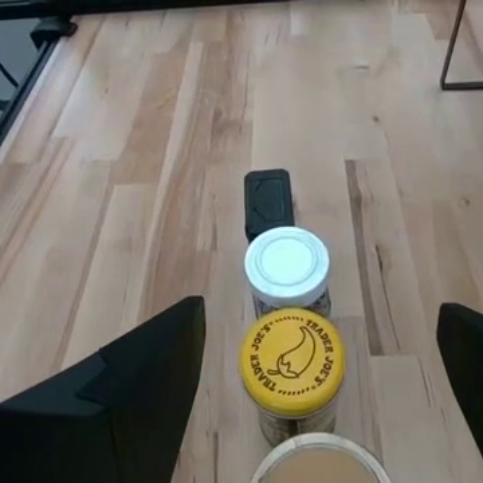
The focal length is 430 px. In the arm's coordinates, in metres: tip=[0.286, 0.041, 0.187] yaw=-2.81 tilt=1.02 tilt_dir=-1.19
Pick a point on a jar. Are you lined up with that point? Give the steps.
Jar: pixel (318, 456)
Going straight down, the gripper lands at: (327, 471)
Offset right in the picture ≈ -0.004 m
Offset up in the picture ≈ -0.015 m, ignoring height (the point only appears above the landing spot because of the viewpoint)
Picture right, in the arm's axes = (cos(yaw), sin(yaw)) = (cos(-2.81), sin(-2.81)) = (-0.946, -0.326)
Picture up, in the arm's axes = (-sin(yaw), cos(yaw)) = (0.326, -0.946)
Move = offset right × picture right + offset up × picture up = -0.004 × (-0.946, -0.326) + (-0.015) × (0.326, -0.946) = (-0.001, 0.015) m
Target = tip + move = (0.286, 0.041) + (-0.001, 0.015) = (0.285, 0.056) m
Distance to move = √((-0.001)² + 0.015²) = 0.015 m
Lined up (within 0.02 m)? 0.015 < 0.02, so yes
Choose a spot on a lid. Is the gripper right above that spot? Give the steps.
Lid: pixel (291, 350)
Going straight down, the gripper lands at: (327, 471)
Offset right in the picture ≈ -0.014 m
Offset up in the picture ≈ 0.029 m
Picture right, in the arm's axes = (cos(yaw), sin(yaw)) = (cos(-2.81), sin(-2.81)) = (-0.946, -0.326)
Picture up, in the arm's axes = (-sin(yaw), cos(yaw)) = (0.326, -0.946)
Move = offset right × picture right + offset up × picture up = -0.014 × (-0.946, -0.326) + 0.029 × (0.326, -0.946) = (0.023, -0.023) m
Target = tip + move = (0.286, 0.041) + (0.023, -0.023) = (0.309, 0.018) m
Distance to move = √(0.023² + (-0.023)²) = 0.033 m
Lined up (within 0.02 m)? 0.033 ≥ 0.02, so no
